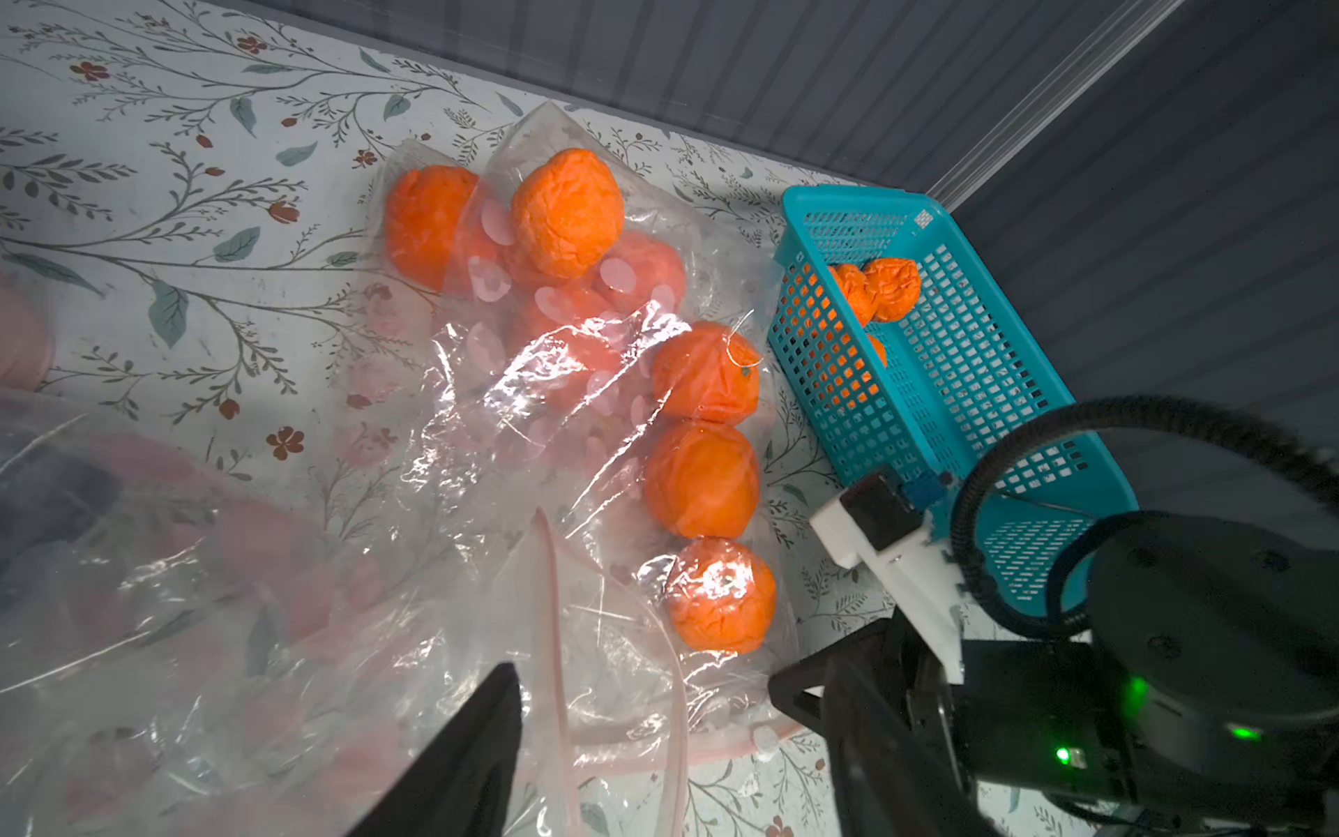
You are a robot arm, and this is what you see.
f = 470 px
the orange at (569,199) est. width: 6 centimeters
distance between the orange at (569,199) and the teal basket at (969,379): 46 centimeters
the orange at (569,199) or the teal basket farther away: The teal basket
